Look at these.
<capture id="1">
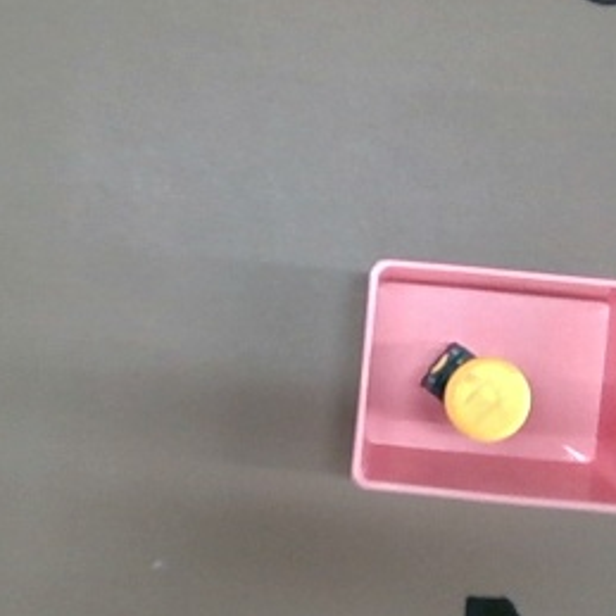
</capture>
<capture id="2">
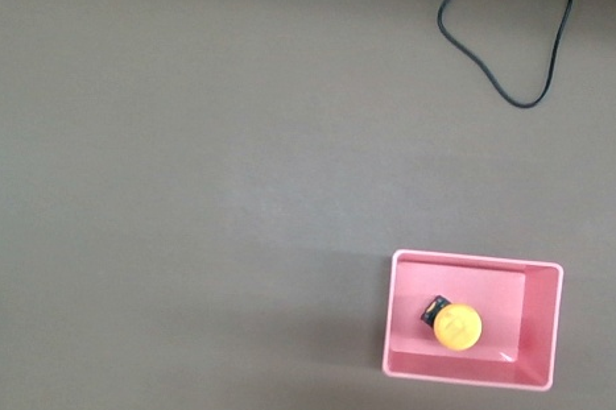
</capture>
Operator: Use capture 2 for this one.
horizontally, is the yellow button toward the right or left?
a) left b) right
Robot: b
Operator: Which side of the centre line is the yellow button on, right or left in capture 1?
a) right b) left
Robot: a
